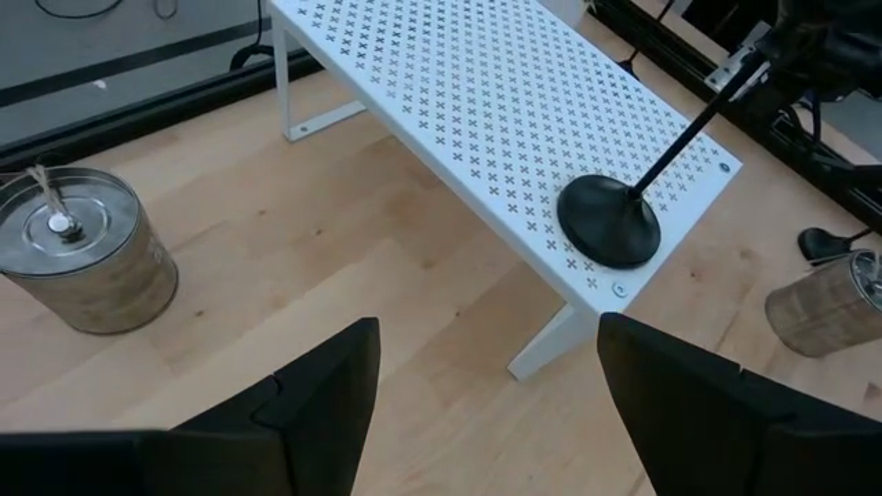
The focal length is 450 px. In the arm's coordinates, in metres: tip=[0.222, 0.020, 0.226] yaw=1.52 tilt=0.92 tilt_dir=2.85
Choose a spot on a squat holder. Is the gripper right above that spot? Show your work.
Squat holder: pixel (80, 248)
Going straight down, the gripper lands at: (355, 451)
Offset right in the image ≈ -0.174 m
Offset up in the image ≈ 0.089 m
Image right, in the arm's axes = (cos(yaw), sin(yaw)) = (cos(1.52), sin(1.52)) = (0.051, 0.999)
Image up, in the arm's axes = (-sin(yaw), cos(yaw)) = (-0.999, 0.051)
Move = offset right × image right + offset up × image up = -0.174 × (0.051, 0.999) + 0.089 × (-0.999, 0.051) = (-0.098, -0.169) m
Goal = tip + move = (0.222, 0.020) + (-0.098, -0.169) = (0.124, -0.149) m
Length of the move = √((-0.098)² + (-0.169)²) = 0.195 m
Lined up (within 0.02 m)? 0.195 ≥ 0.02, so no
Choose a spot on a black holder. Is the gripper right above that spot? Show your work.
Black holder: pixel (608, 219)
Going straight down, the gripper lands at: (355, 451)
Offset right in the image ≈ 0.116 m
Offset up in the image ≈ 0.113 m
Image right, in the arm's axes = (cos(yaw), sin(yaw)) = (cos(1.52), sin(1.52)) = (0.051, 0.999)
Image up, in the arm's axes = (-sin(yaw), cos(yaw)) = (-0.999, 0.051)
Move = offset right × image right + offset up × image up = 0.116 × (0.051, 0.999) + 0.113 × (-0.999, 0.051) = (-0.107, 0.122) m
Goal = tip + move = (0.222, 0.020) + (-0.107, 0.122) = (0.115, 0.142) m
Length of the move = √((-0.107)² + 0.122²) = 0.162 m
Lined up (within 0.02 m)? 0.162 ≥ 0.02, so no
